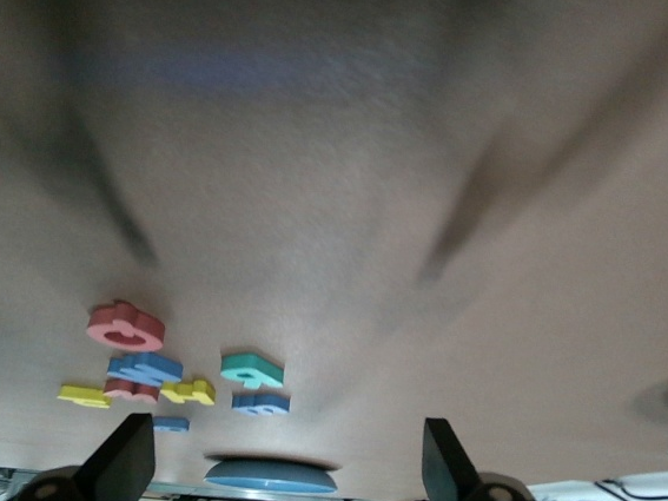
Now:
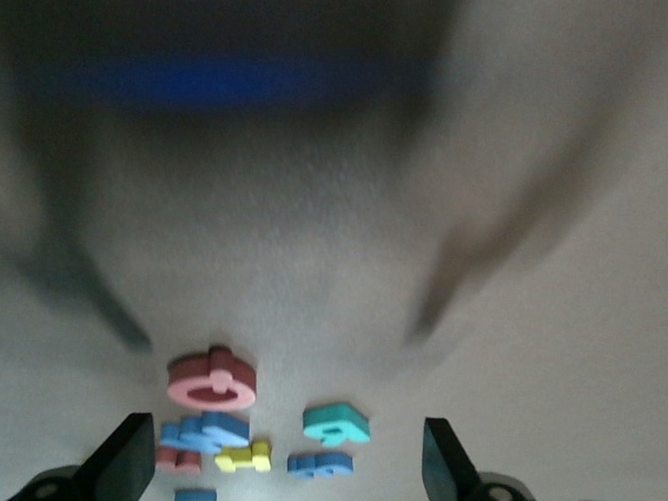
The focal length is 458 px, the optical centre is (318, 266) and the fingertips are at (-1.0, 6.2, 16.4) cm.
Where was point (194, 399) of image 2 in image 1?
[111, 340]
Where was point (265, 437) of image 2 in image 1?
[202, 376]
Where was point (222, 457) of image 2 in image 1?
[166, 390]
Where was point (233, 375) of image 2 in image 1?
[134, 324]
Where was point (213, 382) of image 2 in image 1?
[120, 329]
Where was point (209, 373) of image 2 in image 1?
[112, 321]
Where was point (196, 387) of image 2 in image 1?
[109, 331]
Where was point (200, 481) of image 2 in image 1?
[162, 409]
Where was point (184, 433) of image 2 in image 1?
[123, 367]
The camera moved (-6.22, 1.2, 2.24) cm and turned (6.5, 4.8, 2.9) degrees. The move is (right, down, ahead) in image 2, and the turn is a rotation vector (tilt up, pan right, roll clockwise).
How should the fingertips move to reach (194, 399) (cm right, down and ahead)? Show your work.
In image 1: (111, 340)
Lens distortion: small
With the camera's turn undone = (111, 340) rotated by (-6.5, -4.8, -2.9) degrees = (62, 411)
Shift in x = 62 - 194 = -132 px
Pixels from centre = 62 - 318 = -256 px
Depth = (focal length * move right - pixels from centre * move ahead) / shift = (458 * (-6.22) - (-256) * 2.24) / (-132) = (-2848.76 - (-573.44)) / (-132) = -2275.32 / (-132) = 17.2 cm
Right of the camera = (x - centre x) * depth / focal length = (194 - 318) * 17.2 / 458 = -4.7 cm
Down from the camera = (y - centre y) * depth / focal length = (399 - 266) * 17.2 / 458 = 5.0 cm
Offset = (right, down, depth) - fingertips = (-4.7, 5.0, 17.2) - (-1.0, 6.2, 16.4) = (-3.7, -1.2, 0.8) cm
Between the fingers? maybe
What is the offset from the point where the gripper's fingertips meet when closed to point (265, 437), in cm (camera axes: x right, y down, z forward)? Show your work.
In image 1: (202, 376)
Lens distortion: small
With the camera's turn undone = (202, 376) rotated by (-6.5, -4.8, -2.9) degrees = (163, 444)
Shift in x = 163 - 265 = -102 px
Pixels from centre = 163 - 318 = -155 px
Depth = (focal length * move right - pixels from centre * move ahead) / shift = (458 * (-6.22) - (-155) * 2.24) / (-102) = (-2848.76 - (-347.2)) / (-102) = -2501.56 / (-102) = 24.5 cm
Right of the camera = (x - centre x) * depth / focal length = (265 - 318) * 24.5 / 458 = -2.8 cm
Down from the camera = (y - centre y) * depth / focal length = (437 - 266) * 24.5 / 458 = 9.1 cm
Offset = (right, down, depth) - fingertips = (-2.8, 9.1, 24.5) - (-1.0, 6.2, 16.4) = (-1.8, 2.9, 8.1) cm
Between the fingers? no
